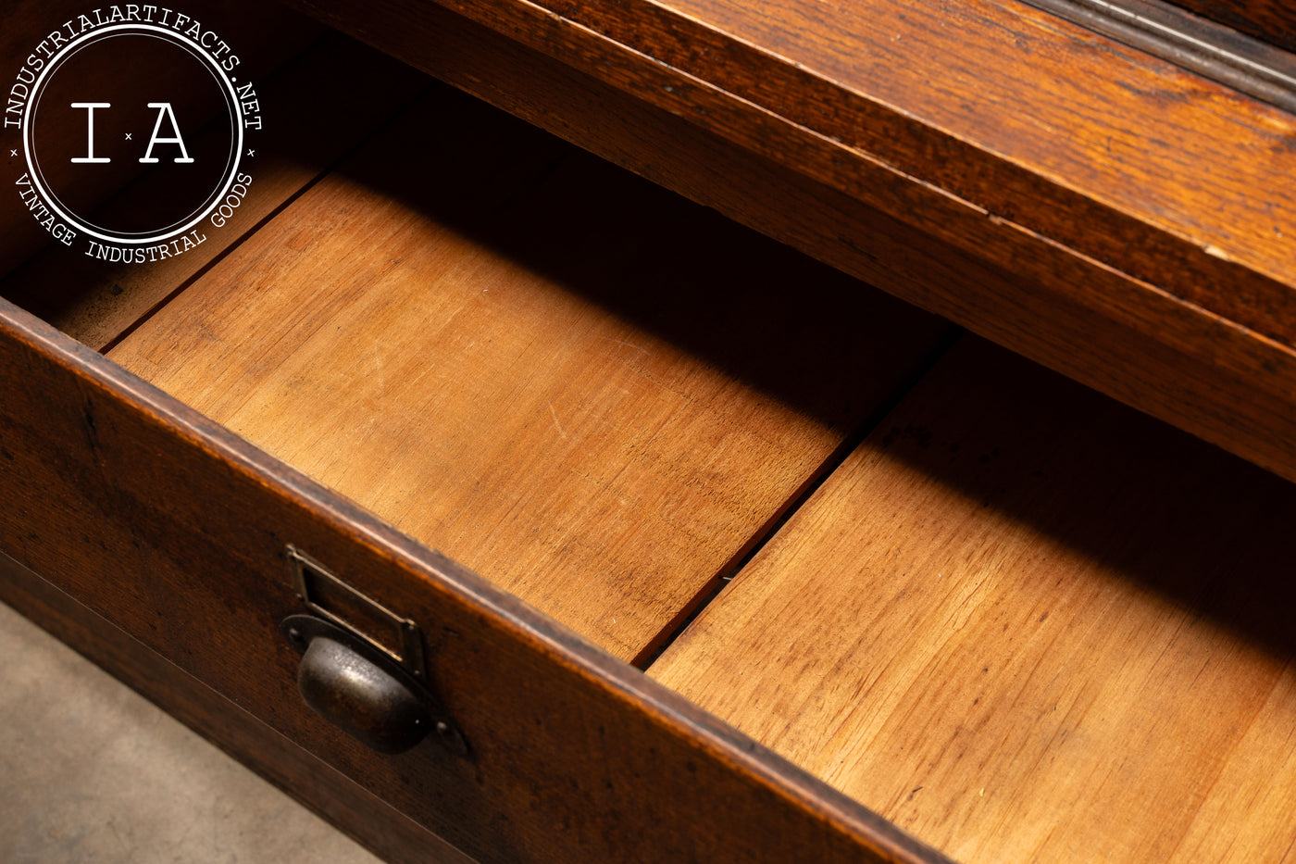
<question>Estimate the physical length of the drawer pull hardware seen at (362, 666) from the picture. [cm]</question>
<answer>About 9.0 cm.</answer>
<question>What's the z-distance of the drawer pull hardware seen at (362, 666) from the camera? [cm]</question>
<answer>About 69.3 cm.</answer>
